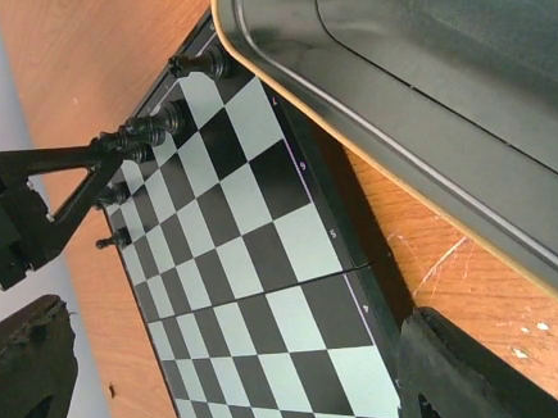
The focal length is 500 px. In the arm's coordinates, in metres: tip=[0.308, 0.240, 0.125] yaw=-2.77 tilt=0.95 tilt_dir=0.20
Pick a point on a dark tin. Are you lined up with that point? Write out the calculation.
Dark tin: at (466, 39)
Where the gripper would land, going straight down: (530, 182)
Gap right in the picture ~ -0.027 m
Gap up in the picture ~ 0.042 m
Picture right, in the arm's axes = (cos(yaw), sin(yaw)) = (cos(-2.77), sin(-2.77)) = (-0.932, -0.363)
Picture up, in the arm's axes = (-sin(yaw), cos(yaw)) = (0.363, -0.932)
Move = gap right * picture right + gap up * picture up = -0.027 * (-0.932, -0.363) + 0.042 * (0.363, -0.932) = (0.040, -0.029) m
New position = tip + move = (0.308, 0.240) + (0.040, -0.029) = (0.348, 0.211) m
Length of the move = sqrt(0.040**2 + (-0.029)**2) = 0.049 m
Lined up (within 0.02 m)? 0.049 >= 0.02, so no
